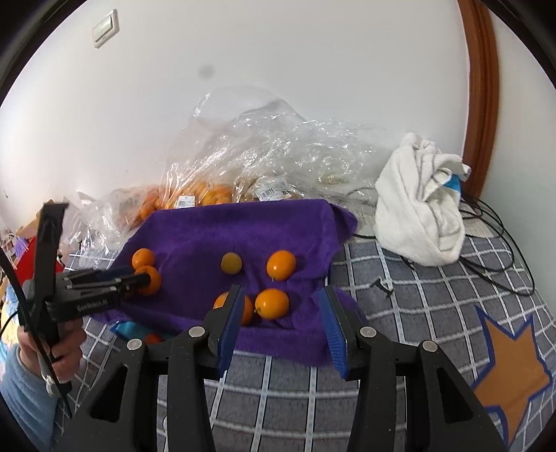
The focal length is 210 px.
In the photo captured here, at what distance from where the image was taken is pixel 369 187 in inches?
13.95

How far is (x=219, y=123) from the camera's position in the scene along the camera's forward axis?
368mm

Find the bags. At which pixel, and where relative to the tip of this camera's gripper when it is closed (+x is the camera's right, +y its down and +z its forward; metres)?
[264, 153], offset (-0.033, -0.189, 0.248)

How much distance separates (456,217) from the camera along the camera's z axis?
0.222 m

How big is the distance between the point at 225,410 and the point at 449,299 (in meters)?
0.260

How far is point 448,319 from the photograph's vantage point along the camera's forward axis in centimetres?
16.6

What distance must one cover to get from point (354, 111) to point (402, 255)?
28.7cm

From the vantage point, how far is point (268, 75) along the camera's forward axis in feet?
1.022

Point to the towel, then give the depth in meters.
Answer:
(244, 226), 0.335 meters

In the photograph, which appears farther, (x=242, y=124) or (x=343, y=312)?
(x=242, y=124)

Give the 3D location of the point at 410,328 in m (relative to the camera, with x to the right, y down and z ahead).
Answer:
(0.127, 0.091, 0.171)

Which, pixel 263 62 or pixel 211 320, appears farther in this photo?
pixel 263 62

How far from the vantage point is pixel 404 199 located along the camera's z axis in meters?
0.224

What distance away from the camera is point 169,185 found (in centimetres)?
41.6

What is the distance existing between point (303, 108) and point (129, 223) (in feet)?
1.355

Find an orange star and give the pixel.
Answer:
(511, 361)

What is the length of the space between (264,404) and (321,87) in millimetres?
464

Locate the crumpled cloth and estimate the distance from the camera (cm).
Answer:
(419, 212), 20.7 cm

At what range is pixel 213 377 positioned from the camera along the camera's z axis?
0.200 feet

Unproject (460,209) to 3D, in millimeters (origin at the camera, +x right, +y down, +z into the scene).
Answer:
(341, -52, 302)

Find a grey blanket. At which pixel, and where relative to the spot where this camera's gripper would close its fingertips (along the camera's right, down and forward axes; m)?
(435, 295), offset (0.174, 0.031, 0.064)

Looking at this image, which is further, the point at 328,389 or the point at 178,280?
the point at 178,280
